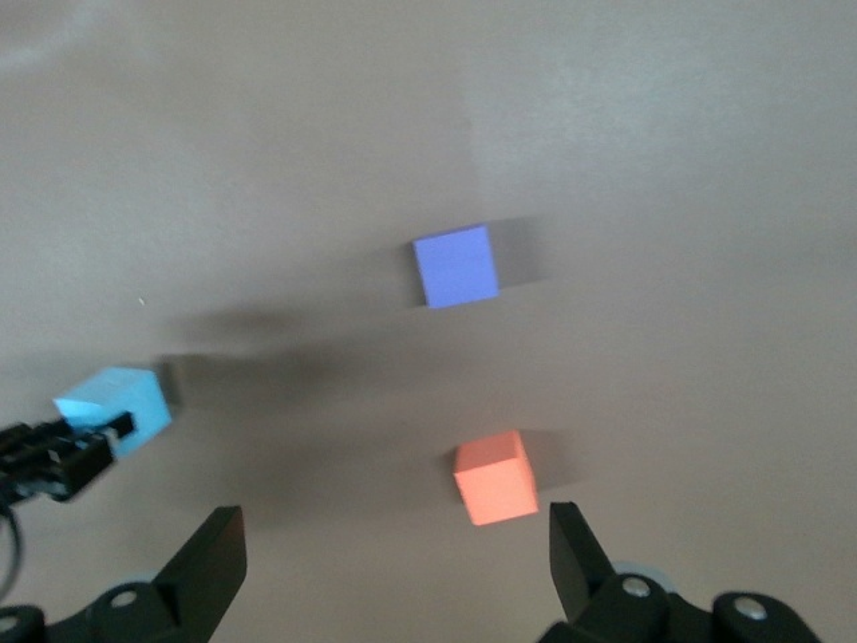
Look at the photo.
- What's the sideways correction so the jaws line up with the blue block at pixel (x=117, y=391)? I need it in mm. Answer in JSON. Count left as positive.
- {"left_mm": 286}
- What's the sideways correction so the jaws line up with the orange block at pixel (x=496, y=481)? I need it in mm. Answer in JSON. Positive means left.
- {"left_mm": -74}
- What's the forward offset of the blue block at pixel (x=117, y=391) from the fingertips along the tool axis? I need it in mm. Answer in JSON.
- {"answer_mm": 326}
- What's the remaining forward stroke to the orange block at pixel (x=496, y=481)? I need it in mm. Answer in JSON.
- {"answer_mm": 308}
